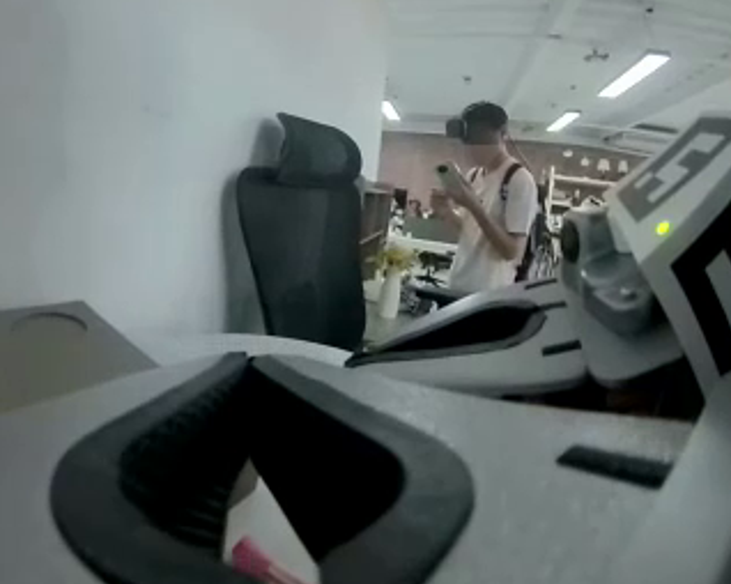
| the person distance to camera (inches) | 59.6 |
